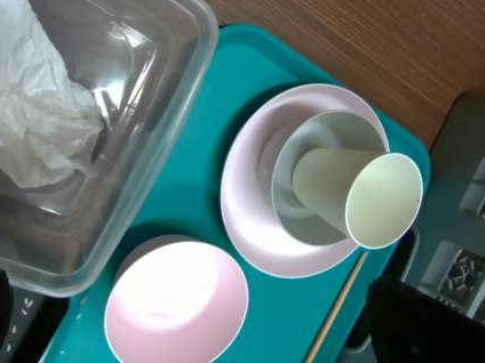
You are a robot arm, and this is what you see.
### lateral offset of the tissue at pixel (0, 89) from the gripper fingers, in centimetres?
Left by 12.3 cm

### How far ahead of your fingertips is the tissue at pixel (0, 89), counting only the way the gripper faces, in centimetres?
16.4 cm

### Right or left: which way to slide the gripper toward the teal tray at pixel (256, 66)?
Right

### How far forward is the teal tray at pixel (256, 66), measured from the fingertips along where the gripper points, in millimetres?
264 mm

